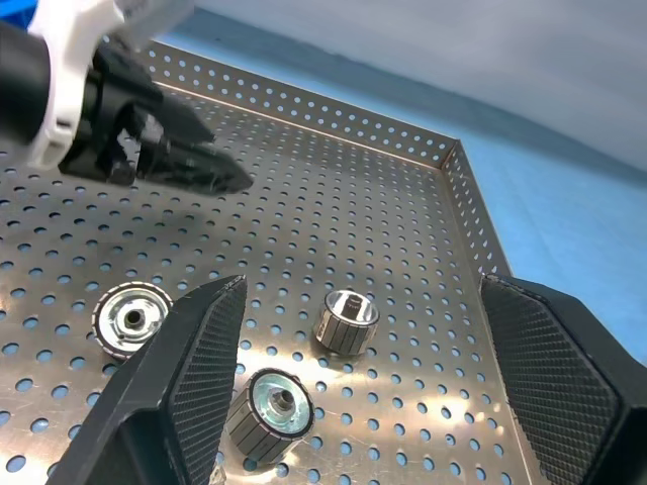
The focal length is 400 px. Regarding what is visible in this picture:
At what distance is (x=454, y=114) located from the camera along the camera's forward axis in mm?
581

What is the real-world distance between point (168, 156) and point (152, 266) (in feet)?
0.24

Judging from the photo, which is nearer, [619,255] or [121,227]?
[121,227]

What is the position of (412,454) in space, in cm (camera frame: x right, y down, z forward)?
(5.1, 11.2, 21.2)

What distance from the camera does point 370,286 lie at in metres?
0.29

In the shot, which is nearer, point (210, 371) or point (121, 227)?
point (210, 371)

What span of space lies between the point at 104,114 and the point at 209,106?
244 mm

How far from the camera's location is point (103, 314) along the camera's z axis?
20.7cm

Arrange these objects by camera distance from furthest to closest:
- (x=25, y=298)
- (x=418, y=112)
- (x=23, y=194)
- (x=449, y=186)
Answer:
(x=418, y=112)
(x=449, y=186)
(x=23, y=194)
(x=25, y=298)

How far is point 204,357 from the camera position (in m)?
0.07

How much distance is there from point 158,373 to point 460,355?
247 mm

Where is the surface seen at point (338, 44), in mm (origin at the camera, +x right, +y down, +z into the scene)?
(31, -297, 594)

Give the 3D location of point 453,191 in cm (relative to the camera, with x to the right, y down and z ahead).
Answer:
(14.1, -5.4, 41.4)

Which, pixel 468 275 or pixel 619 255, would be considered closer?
pixel 468 275

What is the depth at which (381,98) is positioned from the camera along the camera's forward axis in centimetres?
53.7

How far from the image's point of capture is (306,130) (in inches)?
17.09

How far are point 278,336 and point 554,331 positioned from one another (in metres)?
0.18

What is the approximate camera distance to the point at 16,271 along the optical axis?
0.22m

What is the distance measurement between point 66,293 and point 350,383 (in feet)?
0.54

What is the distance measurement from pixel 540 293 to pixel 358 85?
1.688ft

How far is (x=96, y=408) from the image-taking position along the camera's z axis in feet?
0.20

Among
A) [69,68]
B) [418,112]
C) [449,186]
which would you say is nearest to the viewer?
[69,68]

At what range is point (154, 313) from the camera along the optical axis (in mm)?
215
